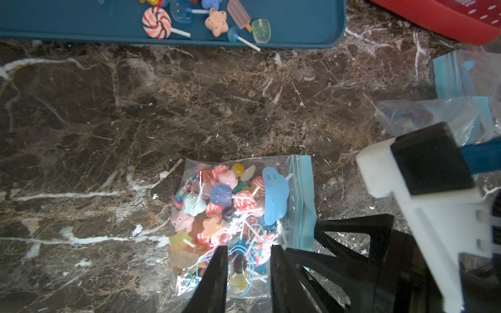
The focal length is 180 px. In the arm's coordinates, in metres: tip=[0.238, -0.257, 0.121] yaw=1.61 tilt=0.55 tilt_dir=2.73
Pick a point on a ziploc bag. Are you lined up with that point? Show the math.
Ziploc bag: at (213, 220)
Going straight down, the gripper lands at: (227, 213)
Offset right in the picture ≈ -0.013 m
Offset up in the picture ≈ -0.005 m
Picture right, in the arm's axes = (cos(yaw), sin(yaw)) = (cos(1.61), sin(1.61)) = (-0.039, 0.999)
Picture up, in the arm's axes = (-sin(yaw), cos(yaw)) = (-0.999, -0.039)
Move = offset right × picture right + offset up × picture up = -0.013 × (-0.039, 0.999) + (-0.005) × (-0.999, -0.039) = (0.006, -0.013) m
Target = tip + move = (0.238, -0.257) + (0.006, -0.013) = (0.244, -0.270) m
Length of the move = √(0.006² + (-0.013)²) = 0.014 m
Lined up (within 0.02 m)? 0.014 < 0.02, so yes
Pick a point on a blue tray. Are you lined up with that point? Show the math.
Blue tray: at (308, 23)
Going straight down, the gripper lands at: (227, 213)
Offset right in the picture ≈ 0.105 m
Offset up in the picture ≈ 0.208 m
Picture right, in the arm's axes = (cos(yaw), sin(yaw)) = (cos(1.61), sin(1.61)) = (-0.039, 0.999)
Picture up, in the arm's axes = (-sin(yaw), cos(yaw)) = (-0.999, -0.039)
Move = offset right × picture right + offset up × picture up = 0.105 × (-0.039, 0.999) + 0.208 × (-0.999, -0.039) = (-0.212, 0.097) m
Target = tip + move = (0.238, -0.257) + (-0.212, 0.097) = (0.026, -0.160) m
Length of the move = √((-0.212)² + 0.097²) = 0.233 m
Lined up (within 0.02 m)? 0.233 ≥ 0.02, so no
